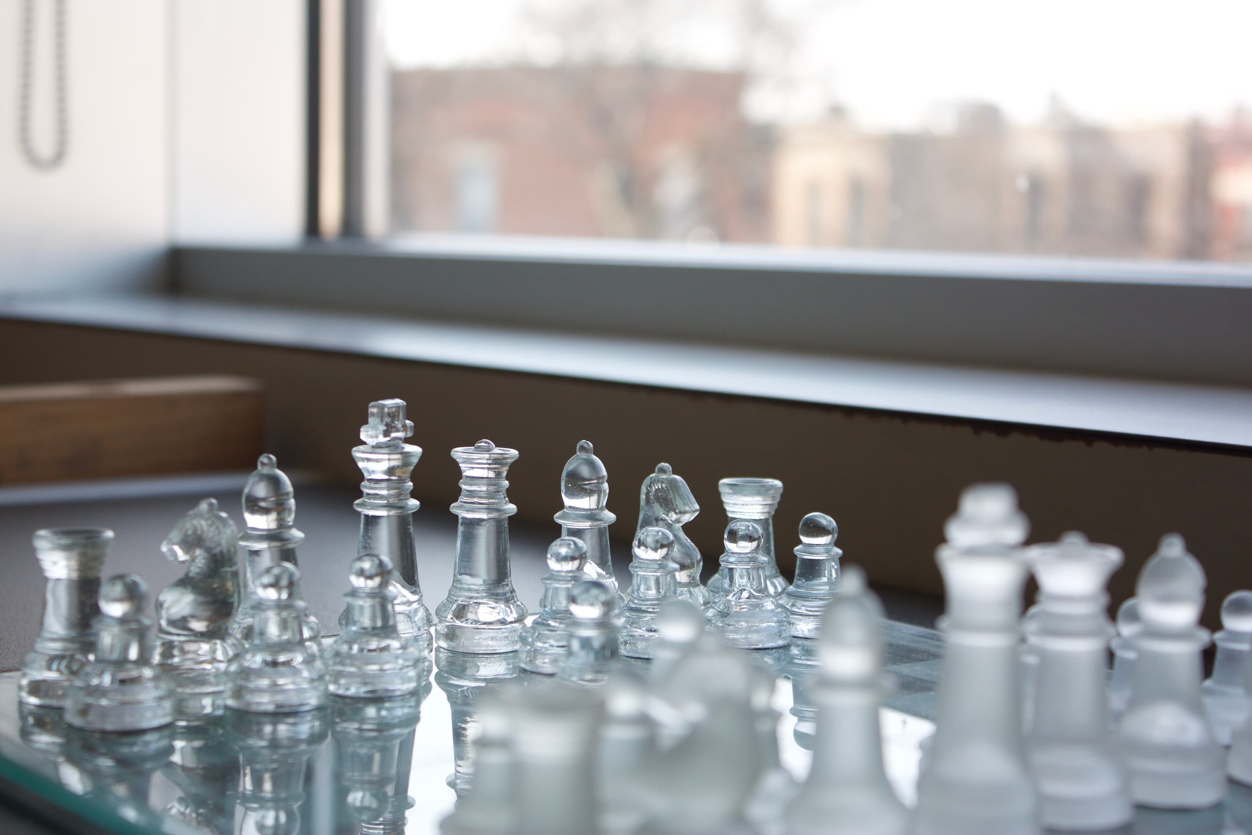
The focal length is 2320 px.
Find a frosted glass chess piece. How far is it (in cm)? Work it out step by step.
Pixel: (1170, 689)
Edge pixels: (1170, 533), (1172, 806)
Apparent size = sqrt((1172 - 1170)**2 + (806 - 533)**2) = 273 px
Actual size ~ 5.3 cm
Distance = focal length * actual size / apparent size = 2320 * 5.3 / 273 = 45.0 cm
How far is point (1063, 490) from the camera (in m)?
0.65
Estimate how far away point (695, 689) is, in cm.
41.6
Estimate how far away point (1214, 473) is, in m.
0.61
